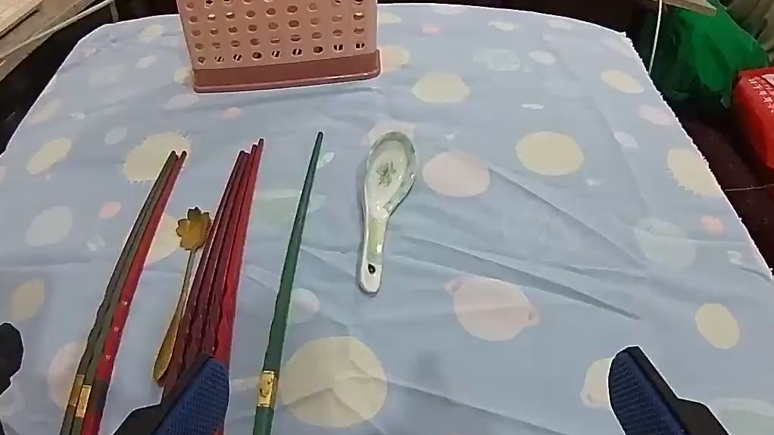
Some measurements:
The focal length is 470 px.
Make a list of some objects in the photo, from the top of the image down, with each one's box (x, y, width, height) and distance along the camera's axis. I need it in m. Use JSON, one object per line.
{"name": "white ceramic spoon", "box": [358, 132, 59, 162], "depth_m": 0.323}
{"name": "red chopstick", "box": [163, 152, 85, 240], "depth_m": 0.225}
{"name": "gold spoon", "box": [152, 208, 59, 175], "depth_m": 0.280}

